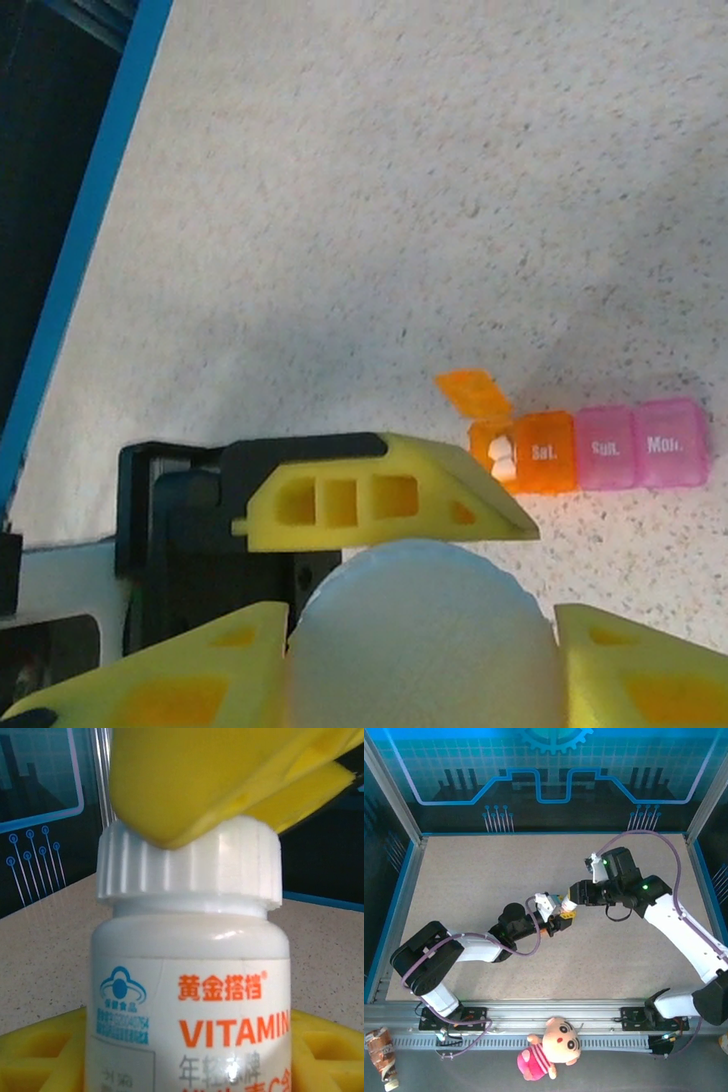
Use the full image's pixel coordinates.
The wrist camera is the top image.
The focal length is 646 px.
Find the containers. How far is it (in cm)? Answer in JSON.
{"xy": [594, 449], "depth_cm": 30.2}
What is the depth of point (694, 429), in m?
0.279
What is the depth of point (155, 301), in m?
0.552
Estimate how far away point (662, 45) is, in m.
0.340
